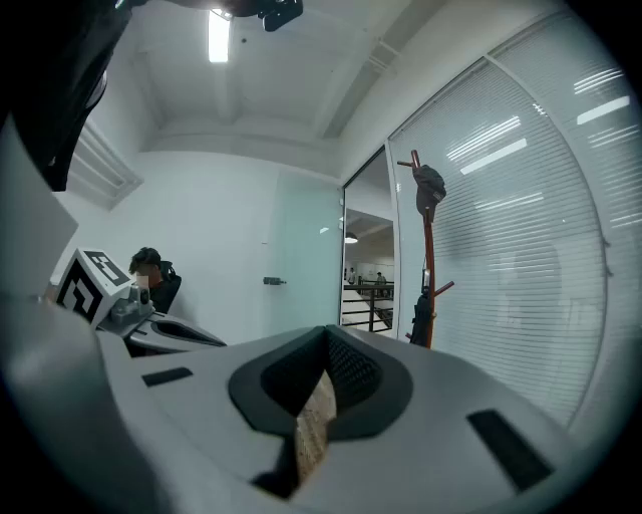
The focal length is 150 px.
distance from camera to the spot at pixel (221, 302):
1.331 meters
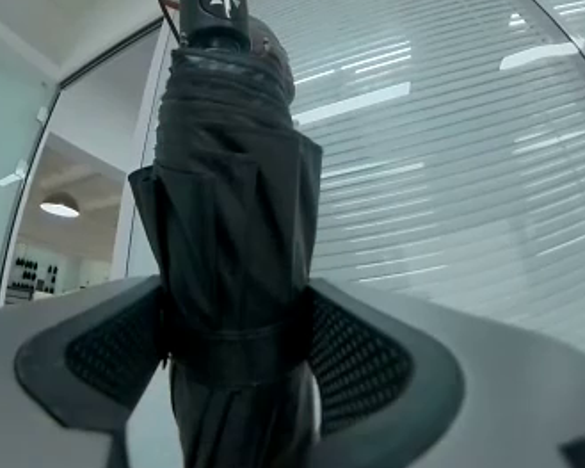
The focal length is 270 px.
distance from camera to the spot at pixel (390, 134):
0.466 meters
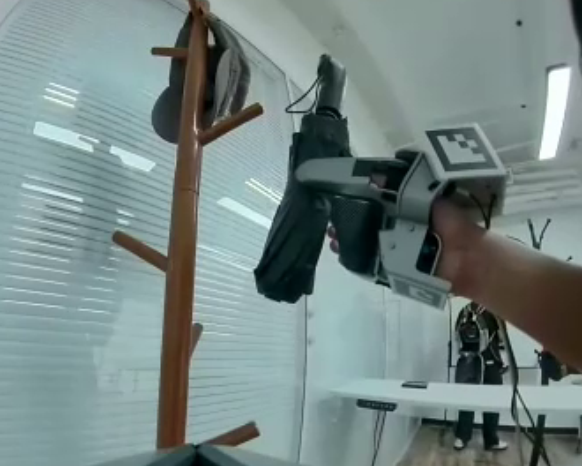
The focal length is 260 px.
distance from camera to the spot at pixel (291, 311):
0.897 meters
